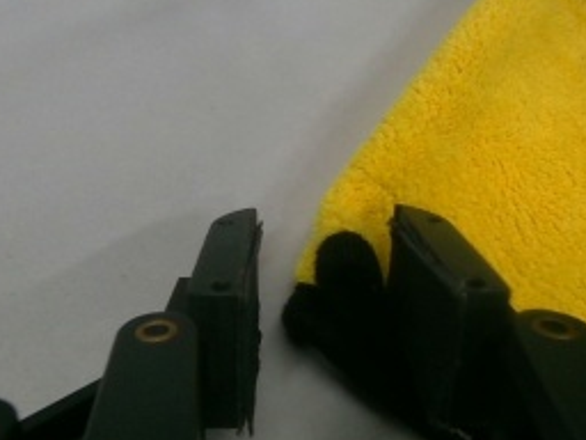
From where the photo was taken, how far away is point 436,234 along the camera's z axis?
0.287 ft

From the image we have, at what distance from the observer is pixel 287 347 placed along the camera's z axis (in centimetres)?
10.8

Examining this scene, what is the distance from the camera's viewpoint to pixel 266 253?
11.7cm

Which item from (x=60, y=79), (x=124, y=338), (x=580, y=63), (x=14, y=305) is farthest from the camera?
(x=580, y=63)

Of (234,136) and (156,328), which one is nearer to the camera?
(156,328)

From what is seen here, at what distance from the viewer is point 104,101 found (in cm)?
12.9

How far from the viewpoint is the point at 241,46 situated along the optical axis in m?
0.147

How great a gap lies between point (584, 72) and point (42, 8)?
0.541 ft

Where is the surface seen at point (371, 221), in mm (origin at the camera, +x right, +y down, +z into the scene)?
(16, 0, 102)

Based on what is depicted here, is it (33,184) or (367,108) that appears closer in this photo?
(33,184)

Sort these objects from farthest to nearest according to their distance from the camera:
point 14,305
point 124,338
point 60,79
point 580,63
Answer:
1. point 580,63
2. point 60,79
3. point 14,305
4. point 124,338

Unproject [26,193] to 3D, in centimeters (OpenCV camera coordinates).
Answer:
(-6.2, -0.6, 11.3)

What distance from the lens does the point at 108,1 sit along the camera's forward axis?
0.144m

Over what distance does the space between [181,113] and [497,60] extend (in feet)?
0.292

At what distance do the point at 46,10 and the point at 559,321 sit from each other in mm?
146

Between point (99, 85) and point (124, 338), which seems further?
point (99, 85)

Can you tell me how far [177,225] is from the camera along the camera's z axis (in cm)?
11.8

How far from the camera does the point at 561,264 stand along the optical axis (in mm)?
111

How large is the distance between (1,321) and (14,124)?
0.050m

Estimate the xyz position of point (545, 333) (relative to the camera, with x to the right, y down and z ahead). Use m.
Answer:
(0.034, 0.015, 0.068)

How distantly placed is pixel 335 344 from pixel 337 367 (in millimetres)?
17

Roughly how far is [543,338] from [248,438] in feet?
0.202

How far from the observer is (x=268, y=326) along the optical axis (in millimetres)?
109
